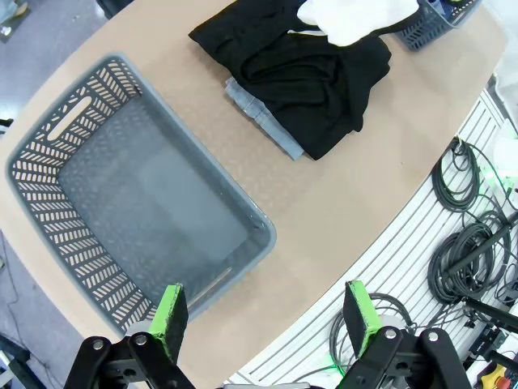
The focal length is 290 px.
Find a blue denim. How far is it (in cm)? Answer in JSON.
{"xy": [252, 107], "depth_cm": 40.7}
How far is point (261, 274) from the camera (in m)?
0.427
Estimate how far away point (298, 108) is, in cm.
39.3
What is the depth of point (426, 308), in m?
0.601
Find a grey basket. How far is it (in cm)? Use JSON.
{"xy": [139, 212], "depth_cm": 41.1}
